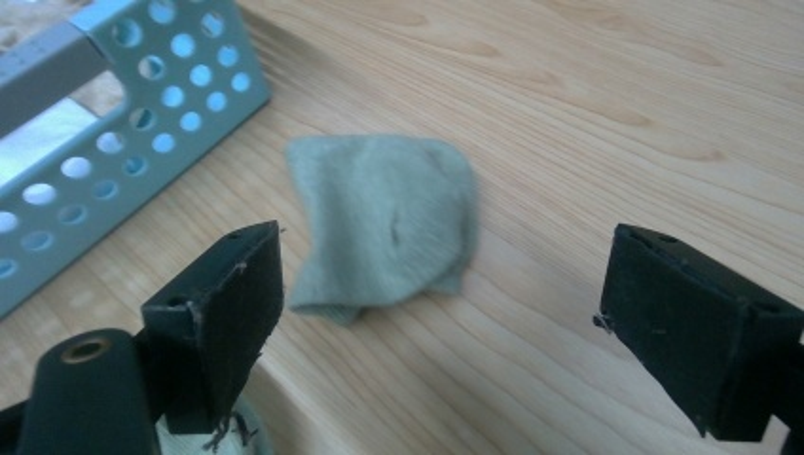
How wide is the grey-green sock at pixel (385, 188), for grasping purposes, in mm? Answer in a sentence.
The span of the grey-green sock at pixel (385, 188) from edge to edge is 70 millimeters.
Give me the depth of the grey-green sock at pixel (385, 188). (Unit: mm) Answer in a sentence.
Looking through the camera, the grey-green sock at pixel (385, 188) is about 179 millimeters away.
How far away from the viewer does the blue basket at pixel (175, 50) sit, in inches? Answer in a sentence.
The blue basket at pixel (175, 50) lies at roughly 6.3 inches from the camera.
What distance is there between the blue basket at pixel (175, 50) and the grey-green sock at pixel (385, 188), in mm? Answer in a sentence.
The real-world distance between the blue basket at pixel (175, 50) and the grey-green sock at pixel (385, 188) is approximately 99 millimeters.
